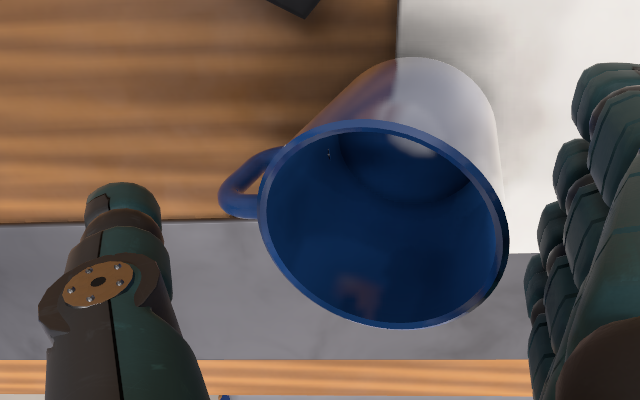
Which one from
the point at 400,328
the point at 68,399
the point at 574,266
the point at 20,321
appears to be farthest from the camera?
the point at 20,321

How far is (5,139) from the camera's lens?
244mm

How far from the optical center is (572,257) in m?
0.124

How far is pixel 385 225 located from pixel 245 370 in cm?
21.1

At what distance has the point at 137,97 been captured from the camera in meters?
0.227

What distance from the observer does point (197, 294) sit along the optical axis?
0.978ft

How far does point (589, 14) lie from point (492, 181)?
0.126 m

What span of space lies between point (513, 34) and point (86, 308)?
20.7 cm

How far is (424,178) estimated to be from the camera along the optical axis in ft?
0.737

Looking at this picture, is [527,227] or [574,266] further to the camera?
[527,227]

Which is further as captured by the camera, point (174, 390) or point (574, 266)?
point (574, 266)

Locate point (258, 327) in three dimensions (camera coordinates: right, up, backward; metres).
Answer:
(-0.047, -0.098, -0.314)

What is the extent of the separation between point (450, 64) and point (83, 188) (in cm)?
23.1

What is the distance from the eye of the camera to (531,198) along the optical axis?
24.1cm

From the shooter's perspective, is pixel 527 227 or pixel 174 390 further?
pixel 527 227

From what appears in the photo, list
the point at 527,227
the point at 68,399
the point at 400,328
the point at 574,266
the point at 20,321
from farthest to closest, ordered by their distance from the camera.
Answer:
the point at 20,321 > the point at 527,227 > the point at 400,328 > the point at 574,266 > the point at 68,399

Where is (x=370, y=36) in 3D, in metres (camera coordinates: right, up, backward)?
(0.025, 0.082, -0.205)

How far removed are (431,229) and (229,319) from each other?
0.179 meters

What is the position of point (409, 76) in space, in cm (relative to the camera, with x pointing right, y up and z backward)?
(3.6, 5.0, -16.4)

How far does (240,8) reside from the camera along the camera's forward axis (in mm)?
201

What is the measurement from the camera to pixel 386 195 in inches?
9.38

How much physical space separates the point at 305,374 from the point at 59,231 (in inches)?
8.69

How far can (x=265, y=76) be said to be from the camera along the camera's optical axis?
0.715 feet
